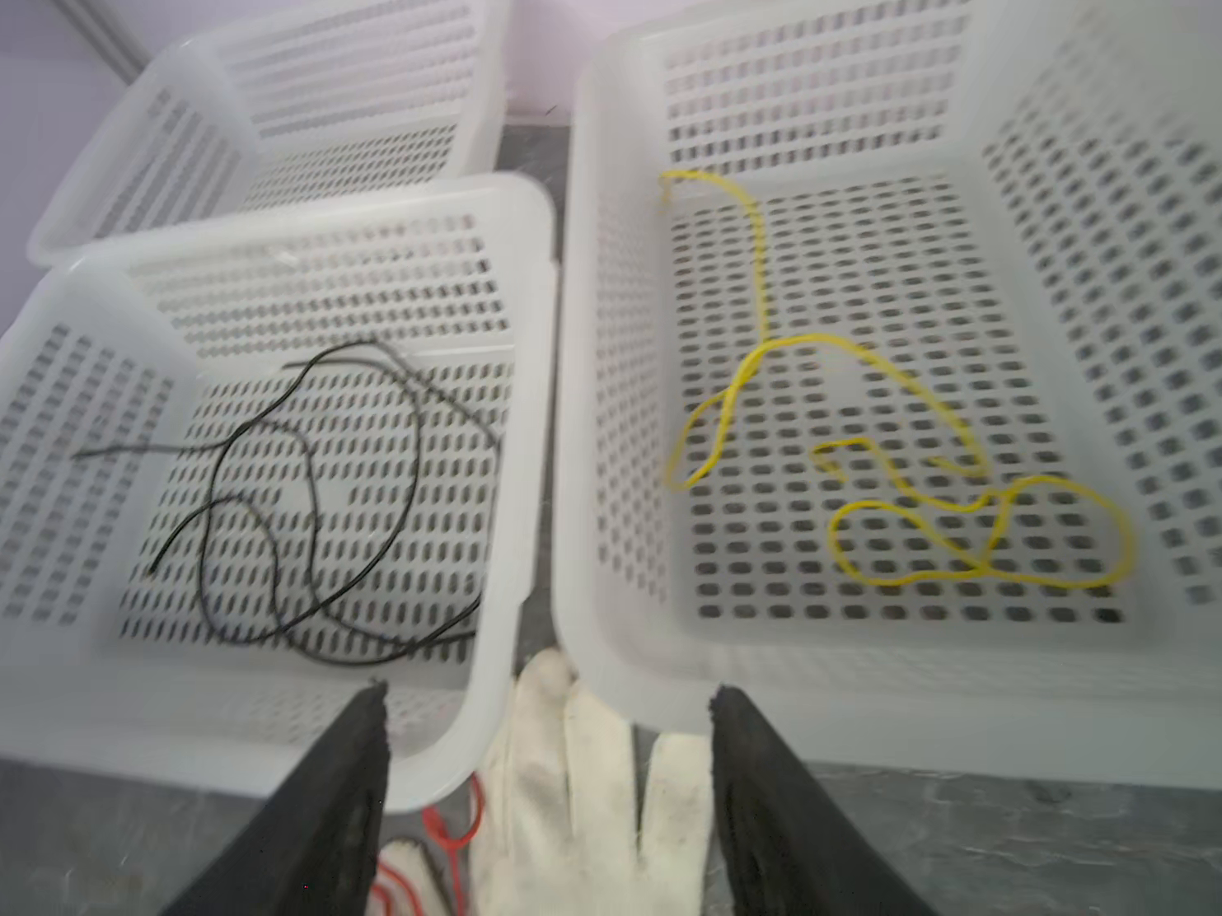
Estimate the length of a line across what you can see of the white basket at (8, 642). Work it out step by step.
Physical size ~ 26.8 cm
Edges: (150, 778), (235, 218)
Size in pixels = sqrt((235 - 150)**2 + (778 - 218)**2) = 566 px
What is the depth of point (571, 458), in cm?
21.1
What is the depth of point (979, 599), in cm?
23.9
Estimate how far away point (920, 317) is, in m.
0.306
